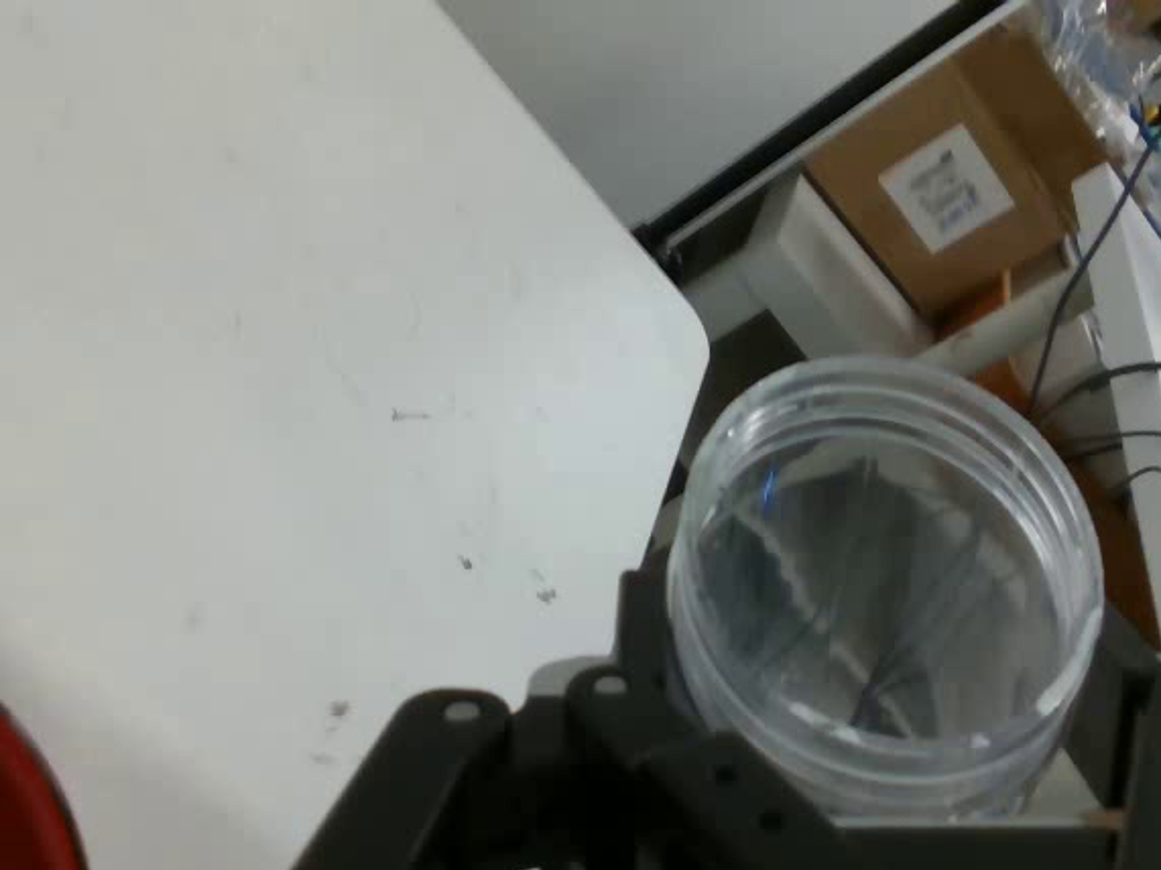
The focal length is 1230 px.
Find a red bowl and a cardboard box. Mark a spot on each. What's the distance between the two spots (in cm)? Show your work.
Red bowl: at (31, 854), depth ≈ 29.5 cm
Cardboard box: at (956, 175), depth ≈ 121.0 cm
Difference across the image ≈ 59.3 cm
Depth difference = 121.0 - 29.5 = 91.5 cm
Distance = √(difference across the image² + depth difference²) = √(59.3² + 91.5²) = 109.0 cm
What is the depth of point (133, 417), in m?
0.43
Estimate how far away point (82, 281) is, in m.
0.44
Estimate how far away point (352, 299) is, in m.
0.54
